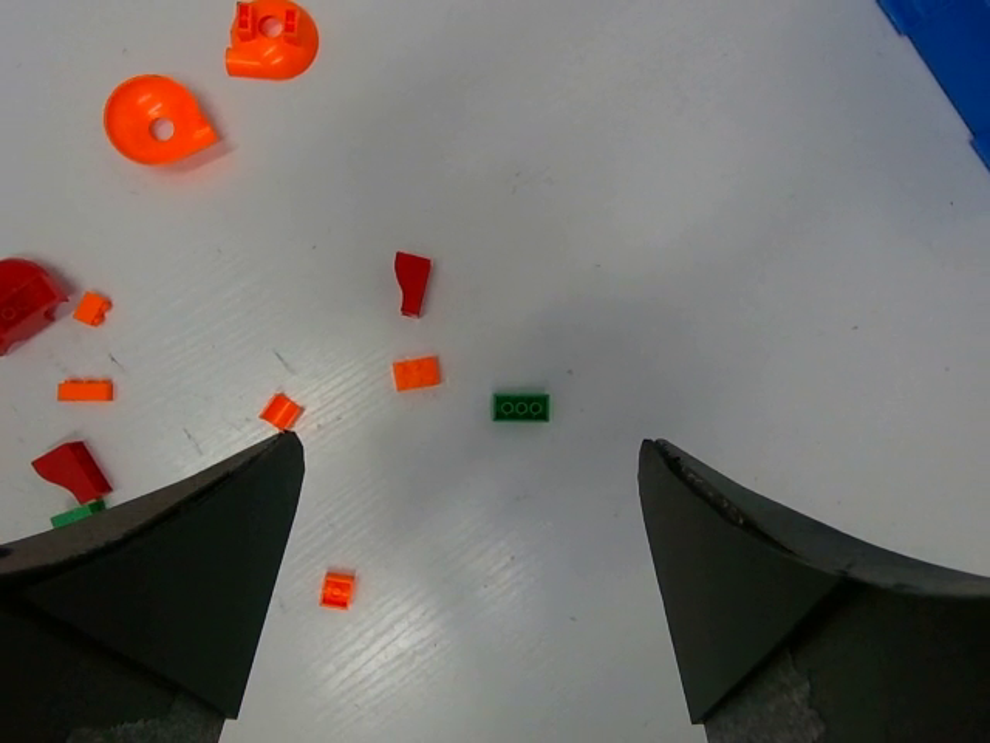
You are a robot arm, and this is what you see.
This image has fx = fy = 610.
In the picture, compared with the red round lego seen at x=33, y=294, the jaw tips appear lower.
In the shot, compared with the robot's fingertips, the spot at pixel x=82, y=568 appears lower.
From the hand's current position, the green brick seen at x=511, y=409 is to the right.
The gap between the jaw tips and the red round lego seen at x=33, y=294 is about 27.8 centimeters.
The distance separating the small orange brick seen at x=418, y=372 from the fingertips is 19.0 centimeters.
